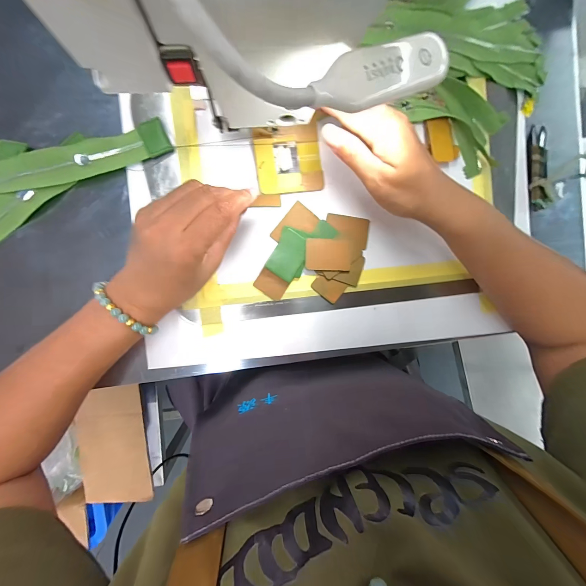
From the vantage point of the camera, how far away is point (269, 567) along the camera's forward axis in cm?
15.3

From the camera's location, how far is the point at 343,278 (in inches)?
11.97

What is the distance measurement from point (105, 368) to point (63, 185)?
0.192m

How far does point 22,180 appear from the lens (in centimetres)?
26.7

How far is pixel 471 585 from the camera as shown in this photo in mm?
139

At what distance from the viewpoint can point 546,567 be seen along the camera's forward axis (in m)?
0.140

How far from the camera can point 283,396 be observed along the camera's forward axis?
0.253 meters

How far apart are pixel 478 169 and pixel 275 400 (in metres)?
0.356

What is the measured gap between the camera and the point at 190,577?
0.505 ft

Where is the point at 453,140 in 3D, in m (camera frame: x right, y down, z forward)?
(0.191, -0.182, 0.317)

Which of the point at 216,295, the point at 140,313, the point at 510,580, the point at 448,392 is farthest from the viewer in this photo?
the point at 448,392

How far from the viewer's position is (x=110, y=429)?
0.435 meters

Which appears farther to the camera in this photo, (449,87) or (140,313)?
(449,87)

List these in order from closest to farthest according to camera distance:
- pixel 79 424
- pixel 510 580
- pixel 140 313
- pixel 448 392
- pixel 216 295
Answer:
pixel 510 580 → pixel 140 313 → pixel 216 295 → pixel 79 424 → pixel 448 392

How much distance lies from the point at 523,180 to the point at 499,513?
35.7 cm

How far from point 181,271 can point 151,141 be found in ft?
0.572

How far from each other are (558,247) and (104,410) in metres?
0.705

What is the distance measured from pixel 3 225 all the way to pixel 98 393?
11.18 inches

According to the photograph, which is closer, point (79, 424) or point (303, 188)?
point (303, 188)

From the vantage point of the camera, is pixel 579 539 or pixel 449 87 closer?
pixel 579 539

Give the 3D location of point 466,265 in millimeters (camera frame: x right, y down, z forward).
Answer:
(190, -30, 291)

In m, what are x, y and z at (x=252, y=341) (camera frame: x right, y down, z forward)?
(-0.047, 0.056, 0.311)

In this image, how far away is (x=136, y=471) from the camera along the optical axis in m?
0.436
